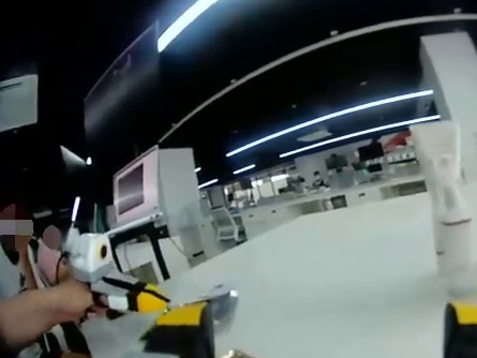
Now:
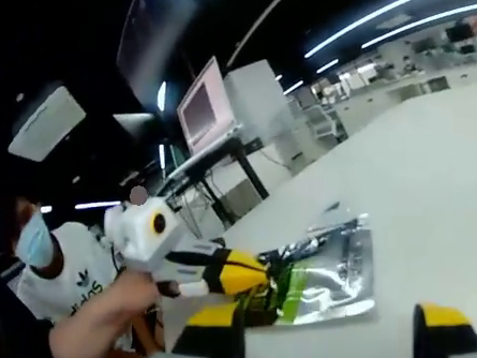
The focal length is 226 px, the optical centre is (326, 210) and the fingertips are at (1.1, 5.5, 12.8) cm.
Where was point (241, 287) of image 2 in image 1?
[150, 310]
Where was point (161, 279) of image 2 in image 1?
[96, 290]
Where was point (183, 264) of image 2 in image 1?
[113, 285]
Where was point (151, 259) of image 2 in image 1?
[94, 273]
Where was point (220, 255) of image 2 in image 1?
[140, 285]
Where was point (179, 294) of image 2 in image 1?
[107, 306]
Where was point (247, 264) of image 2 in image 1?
[158, 293]
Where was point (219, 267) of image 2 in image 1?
[137, 292]
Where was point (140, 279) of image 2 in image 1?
[79, 287]
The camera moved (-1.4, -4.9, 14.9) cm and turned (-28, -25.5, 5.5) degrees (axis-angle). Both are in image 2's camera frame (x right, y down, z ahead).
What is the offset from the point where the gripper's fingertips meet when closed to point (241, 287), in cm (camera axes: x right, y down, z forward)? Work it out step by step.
Same point in image 1: (150, 310)
Lens distortion: too large to triangulate
Depth ≈ 21.1 cm
Right of the camera ≈ -8.8 cm
Down from the camera ≈ 8.0 cm
From the fingertips = (right, down, depth) − fingertips = (-8.8, 8.0, 21.1) − (1.1, 5.5, 12.8) = (-9.9, 2.5, 8.3) cm
If I closed now, would that point be between the fingertips? no
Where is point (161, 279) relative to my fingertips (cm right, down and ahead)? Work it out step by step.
Same point in image 1: (96, 290)
Lens distortion: too large to triangulate
Depth ≈ 18.0 cm
Right of the camera ≈ -17.3 cm
Down from the camera ≈ 7.2 cm
From the fingertips = (right, down, depth) − fingertips = (-17.3, 7.2, 18.0) − (1.1, 5.5, 12.8) = (-18.4, 1.7, 5.2) cm
If I closed now, would that point be between the fingertips? no
